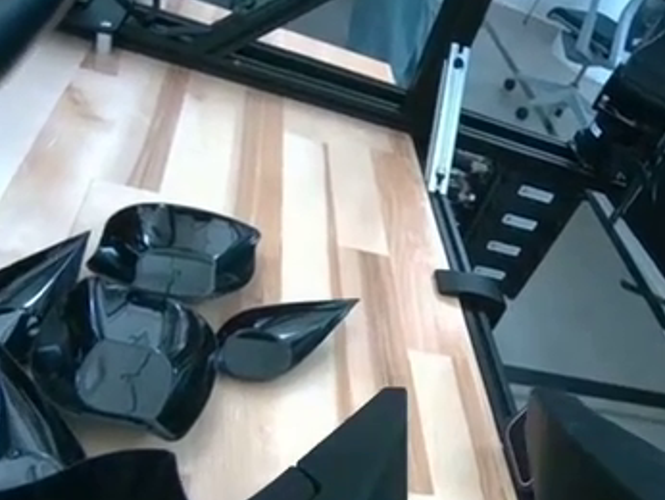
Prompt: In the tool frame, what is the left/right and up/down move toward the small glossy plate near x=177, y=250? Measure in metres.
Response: 0.155 metres left / 0.038 metres down

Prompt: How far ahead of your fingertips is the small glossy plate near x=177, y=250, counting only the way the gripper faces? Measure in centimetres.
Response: 26.9 centimetres

